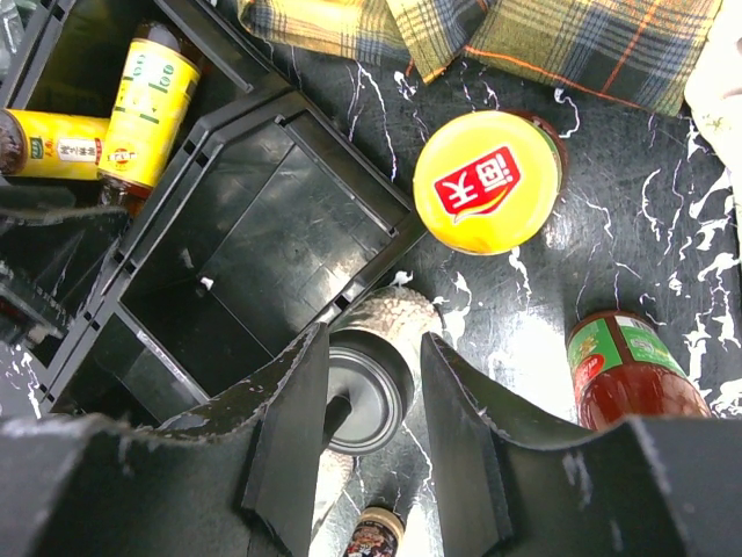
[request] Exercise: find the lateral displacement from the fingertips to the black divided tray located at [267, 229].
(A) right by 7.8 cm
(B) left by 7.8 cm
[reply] (B)
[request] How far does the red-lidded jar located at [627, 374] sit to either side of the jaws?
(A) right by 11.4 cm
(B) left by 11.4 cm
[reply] (A)
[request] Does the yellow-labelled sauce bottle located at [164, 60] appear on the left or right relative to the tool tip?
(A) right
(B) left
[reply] (B)
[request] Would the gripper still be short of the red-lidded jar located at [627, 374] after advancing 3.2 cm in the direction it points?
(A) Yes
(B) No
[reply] (B)
